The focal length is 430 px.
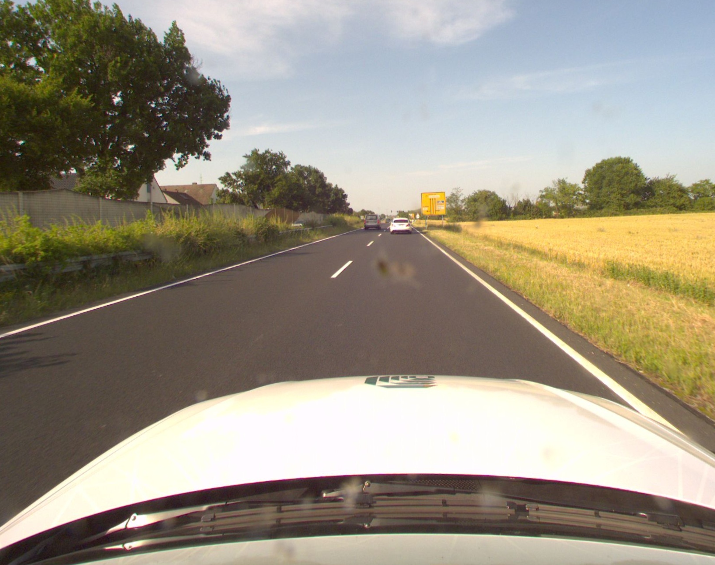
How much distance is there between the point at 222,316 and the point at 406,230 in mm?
29894

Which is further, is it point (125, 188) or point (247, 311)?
point (125, 188)

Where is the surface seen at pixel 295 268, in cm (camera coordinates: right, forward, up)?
(-183, 1338, 48)

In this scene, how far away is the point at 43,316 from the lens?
7.72 m

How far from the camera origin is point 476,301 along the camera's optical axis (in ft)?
25.3

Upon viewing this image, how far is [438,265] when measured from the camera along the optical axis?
518 inches

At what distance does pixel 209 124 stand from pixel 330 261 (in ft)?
88.2

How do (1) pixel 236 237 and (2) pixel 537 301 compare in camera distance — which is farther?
(1) pixel 236 237

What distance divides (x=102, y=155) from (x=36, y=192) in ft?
48.6

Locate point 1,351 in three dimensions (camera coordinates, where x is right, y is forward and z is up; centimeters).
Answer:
(-420, 568, -76)

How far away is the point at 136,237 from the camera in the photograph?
1189 centimetres

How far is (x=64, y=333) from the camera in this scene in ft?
20.7

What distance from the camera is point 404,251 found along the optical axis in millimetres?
18852

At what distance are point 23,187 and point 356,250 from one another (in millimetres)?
22659

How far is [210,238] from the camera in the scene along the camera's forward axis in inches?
629

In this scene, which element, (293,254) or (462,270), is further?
(293,254)

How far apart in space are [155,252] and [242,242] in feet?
26.1

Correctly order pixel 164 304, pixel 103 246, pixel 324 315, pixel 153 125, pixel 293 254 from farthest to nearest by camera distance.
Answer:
1. pixel 153 125
2. pixel 293 254
3. pixel 103 246
4. pixel 164 304
5. pixel 324 315

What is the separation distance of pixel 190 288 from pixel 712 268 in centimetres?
1389

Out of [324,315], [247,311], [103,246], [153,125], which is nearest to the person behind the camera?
[324,315]

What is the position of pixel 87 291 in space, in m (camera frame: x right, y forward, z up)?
(-5.71, 9.81, -0.11)

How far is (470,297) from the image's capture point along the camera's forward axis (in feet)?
26.4

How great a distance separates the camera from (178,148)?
118ft
